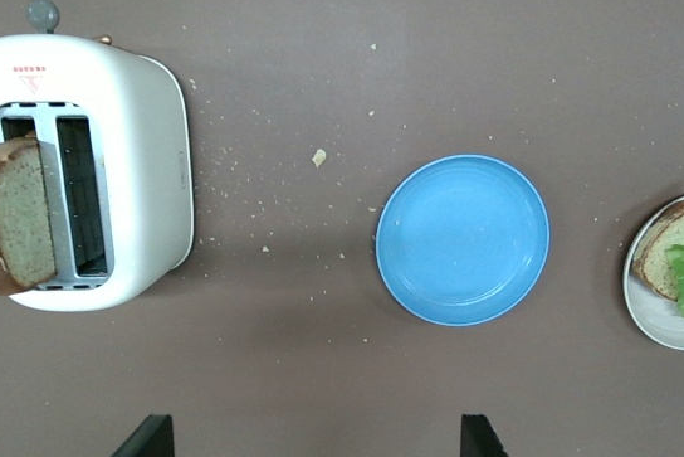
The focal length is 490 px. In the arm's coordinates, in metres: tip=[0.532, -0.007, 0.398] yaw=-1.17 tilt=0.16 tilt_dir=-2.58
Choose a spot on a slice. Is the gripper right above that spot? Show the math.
Slice: pixel (0, 191)
Going straight down, the gripper lands at: (331, 209)
Error right in the image: about -0.221 m
Error up in the image: about 0.058 m
Image right, in the arm's axes = (cos(yaw), sin(yaw)) = (cos(-1.17), sin(-1.17)) = (0.390, -0.921)
Image up, in the arm's axes = (-sin(yaw), cos(yaw)) = (0.921, 0.390)
Move = error right * image right + error up * image up = -0.221 * (0.390, -0.921) + 0.058 * (0.921, 0.390) = (-0.033, 0.226) m
Goal = tip + move = (0.532, -0.007) + (-0.033, 0.226) = (0.499, 0.219) m
Length of the move = sqrt((-0.033)^2 + 0.226^2) = 0.228 m
Lined up (within 0.02 m)? 0.228 >= 0.02, so no
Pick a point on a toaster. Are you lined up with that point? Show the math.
Toaster: pixel (103, 110)
Going straight down, the gripper lands at: (331, 209)
Error right in the image: about -0.171 m
Error up in the image: about 0.112 m
Image right, in the arm's axes = (cos(yaw), sin(yaw)) = (cos(-1.17), sin(-1.17)) = (0.390, -0.921)
Image up, in the arm's axes = (-sin(yaw), cos(yaw)) = (0.921, 0.390)
Move = error right * image right + error up * image up = -0.171 * (0.390, -0.921) + 0.112 * (0.921, 0.390) = (0.036, 0.201) m
Goal = tip + move = (0.532, -0.007) + (0.036, 0.201) = (0.568, 0.194) m
Length of the move = sqrt(0.036^2 + 0.201^2) = 0.204 m
Lined up (within 0.02 m)? 0.204 >= 0.02, so no
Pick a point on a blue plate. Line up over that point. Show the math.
Blue plate: pixel (464, 225)
Going straight down, the gripper lands at: (331, 209)
Error right in the image: about 0.156 m
Error up in the image: about -0.022 m
Image right, in the arm's axes = (cos(yaw), sin(yaw)) = (cos(-1.17), sin(-1.17)) = (0.390, -0.921)
Image up, in the arm's axes = (-sin(yaw), cos(yaw)) = (0.921, 0.390)
Move = error right * image right + error up * image up = 0.156 * (0.390, -0.921) + (-0.022) * (0.921, 0.390) = (0.041, -0.152) m
Goal = tip + move = (0.532, -0.007) + (0.041, -0.152) = (0.573, -0.159) m
Length of the move = sqrt(0.041^2 + (-0.152)^2) = 0.157 m
Already lined up (within 0.02 m)? 0.157 >= 0.02, so no
